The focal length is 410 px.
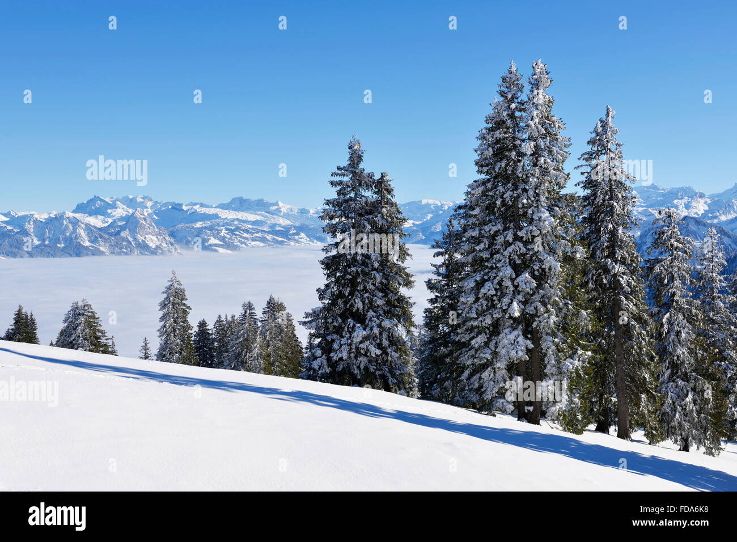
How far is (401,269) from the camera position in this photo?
25.0 meters

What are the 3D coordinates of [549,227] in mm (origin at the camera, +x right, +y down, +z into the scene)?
(7541, -1829, 17062)

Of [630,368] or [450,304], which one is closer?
[630,368]

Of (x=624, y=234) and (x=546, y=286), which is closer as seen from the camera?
(x=546, y=286)

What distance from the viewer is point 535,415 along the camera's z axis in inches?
718

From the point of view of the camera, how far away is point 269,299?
6419 cm

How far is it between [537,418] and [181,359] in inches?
1736

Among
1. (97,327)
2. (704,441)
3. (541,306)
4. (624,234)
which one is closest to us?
(541,306)

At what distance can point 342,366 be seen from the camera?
23.1 metres

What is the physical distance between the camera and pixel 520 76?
18625mm

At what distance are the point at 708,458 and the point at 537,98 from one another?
19361mm

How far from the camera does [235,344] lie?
5847 centimetres

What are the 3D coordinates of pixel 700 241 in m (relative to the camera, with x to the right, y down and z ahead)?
(25.59, -2.25, 31.59)

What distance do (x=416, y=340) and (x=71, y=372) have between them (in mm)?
18831

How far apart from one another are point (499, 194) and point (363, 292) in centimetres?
935

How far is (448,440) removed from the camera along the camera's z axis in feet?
29.8

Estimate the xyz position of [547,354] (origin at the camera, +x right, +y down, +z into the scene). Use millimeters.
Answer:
(7876, 3682, 18047)

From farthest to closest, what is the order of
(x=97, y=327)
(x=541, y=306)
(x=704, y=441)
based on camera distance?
(x=97, y=327) > (x=704, y=441) > (x=541, y=306)

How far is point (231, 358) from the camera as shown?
60.3m

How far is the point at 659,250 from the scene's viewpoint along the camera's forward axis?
87.7 ft

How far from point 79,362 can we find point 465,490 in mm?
14683

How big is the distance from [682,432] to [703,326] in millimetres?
6868

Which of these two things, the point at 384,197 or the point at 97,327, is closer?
the point at 384,197
